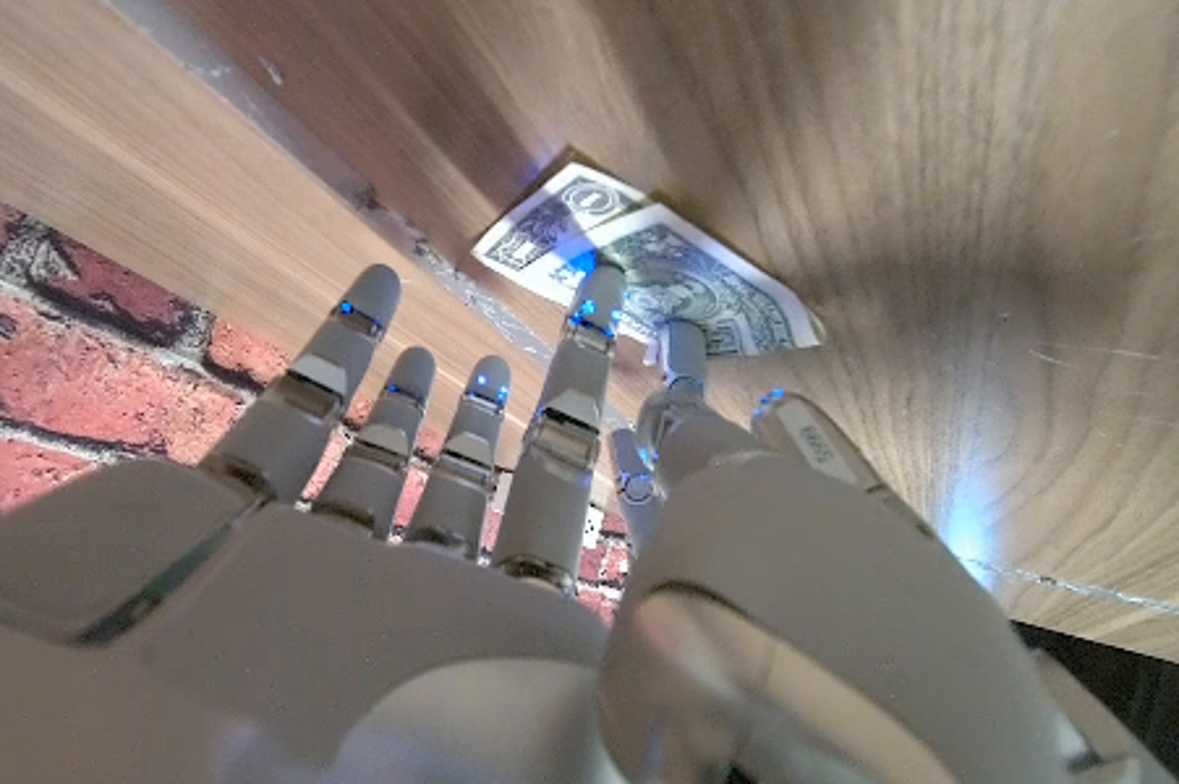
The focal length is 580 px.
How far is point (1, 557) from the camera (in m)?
0.06
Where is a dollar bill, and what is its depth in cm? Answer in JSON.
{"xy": [691, 283], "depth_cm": 15.4}
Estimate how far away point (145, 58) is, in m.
0.15
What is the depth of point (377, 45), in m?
0.12
